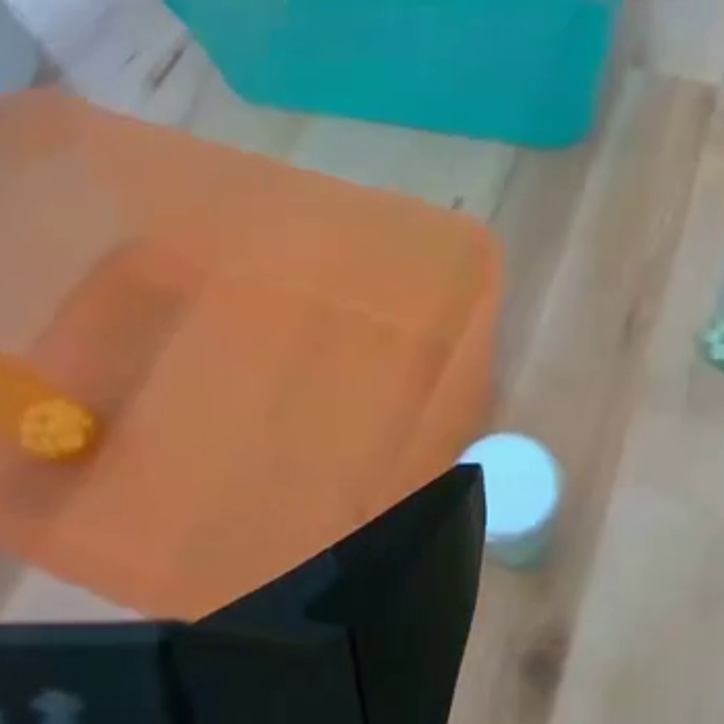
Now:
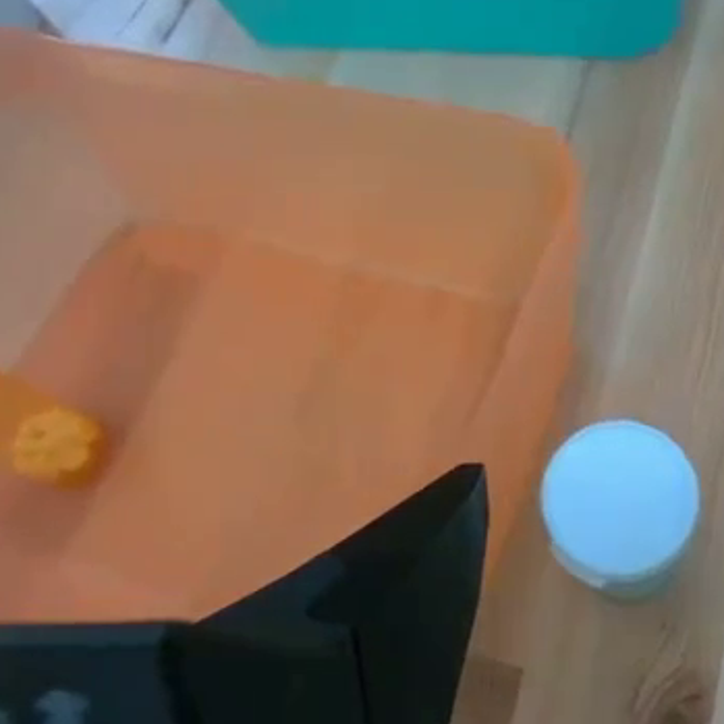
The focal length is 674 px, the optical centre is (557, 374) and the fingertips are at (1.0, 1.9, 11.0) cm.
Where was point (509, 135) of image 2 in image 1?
[451, 229]
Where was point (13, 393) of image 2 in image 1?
[32, 384]
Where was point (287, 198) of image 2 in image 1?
[268, 242]
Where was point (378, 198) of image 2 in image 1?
[345, 252]
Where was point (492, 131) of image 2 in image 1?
[439, 224]
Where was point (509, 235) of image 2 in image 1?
[446, 292]
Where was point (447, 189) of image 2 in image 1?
[401, 255]
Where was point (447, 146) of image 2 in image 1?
[404, 228]
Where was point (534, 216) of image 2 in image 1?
[465, 282]
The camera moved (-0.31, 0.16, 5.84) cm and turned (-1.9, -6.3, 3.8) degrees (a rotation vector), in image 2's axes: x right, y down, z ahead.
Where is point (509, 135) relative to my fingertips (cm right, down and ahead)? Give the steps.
In image 1: (451, 229)
Lens distortion: small
Without the rotation = (451, 229) rotated by (1.9, 6.3, -3.8) degrees = (515, 212)
Parallax in y = 212 − 135 = 77 px
Pixels from centre = 212 − 374 = -162 px
Depth = (focal length × move down − pixels from centre × move ahead) / parallax = (674 × 0.16 − (-162) × 5.84) / 77 = (107.84 − (-946.08)) / 77 = 1053.92 / 77 = 13.7 cm
Right of the camera = (x − centre x) × depth / focal length = (509 − 557) × 13.7 / 674 = -1.0 cm
Down from the camera = (y − centre y) × depth / focal length = (135 − 374) × 13.7 / 674 = -4.9 cm
Offset = (right, down, depth) − fingertips = (-1.0, -4.9, 13.7) − (1.0, 1.9, 11.0) = (-2.0, -6.8, 2.7) cm
Would closing now pinch that exact spot? no
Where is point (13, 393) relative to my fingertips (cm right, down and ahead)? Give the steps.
In image 1: (32, 384)
Lens distortion: small
Without the rotation = (32, 384) rotated by (1.9, 6.3, -3.8) degrees = (143, 392)
Parallax in x = 143 − 13 = 130 px
Pixels from centre = 143 − 557 = -414 px
Depth = (focal length × move right − pixels from centre × move ahead) / parallax = (674 × (-0.31) − (-414) × 5.84) / 130 = (-208.94 − (-2417.76)) / 130 = 2208.82 / 130 = 17.0 cm
Right of the camera ≈ -13.9 cm
Down from the camera ≈ 0.5 cm
Offset = (right, down, depth) − fingertips = (-13.9, 0.5, 17.0) − (1.0, 1.9, 11.0) = (-14.9, -1.4, 6.0) cm
Would closing now pinch that exact spot? no
